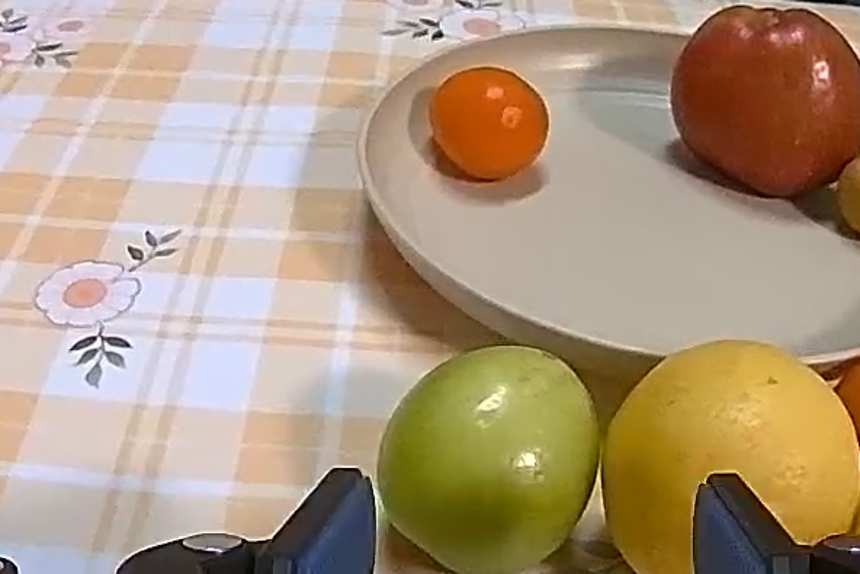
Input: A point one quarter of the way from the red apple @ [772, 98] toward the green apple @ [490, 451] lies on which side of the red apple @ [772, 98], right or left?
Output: left
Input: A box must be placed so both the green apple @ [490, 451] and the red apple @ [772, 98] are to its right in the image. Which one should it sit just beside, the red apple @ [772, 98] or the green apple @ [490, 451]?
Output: the green apple
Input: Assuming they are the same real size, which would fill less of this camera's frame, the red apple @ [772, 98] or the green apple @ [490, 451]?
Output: the red apple
